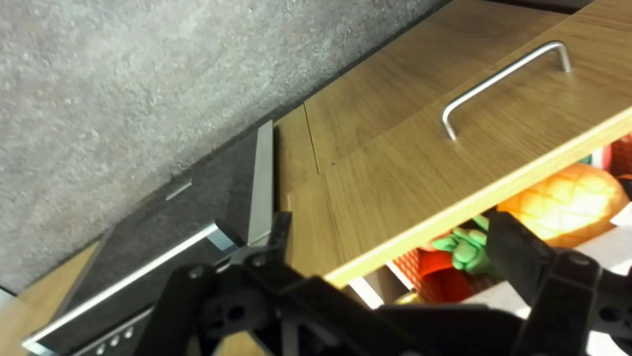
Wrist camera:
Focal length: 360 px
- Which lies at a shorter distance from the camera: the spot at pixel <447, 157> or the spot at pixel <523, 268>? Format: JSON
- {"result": "spot at pixel <523, 268>"}
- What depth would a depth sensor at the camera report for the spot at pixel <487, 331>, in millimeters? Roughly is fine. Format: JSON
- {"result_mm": 88}
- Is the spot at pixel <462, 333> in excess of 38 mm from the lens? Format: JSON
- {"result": true}
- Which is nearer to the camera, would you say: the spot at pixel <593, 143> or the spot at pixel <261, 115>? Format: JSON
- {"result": "spot at pixel <593, 143>"}
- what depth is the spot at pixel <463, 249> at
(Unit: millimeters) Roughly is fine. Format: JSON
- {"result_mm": 330}
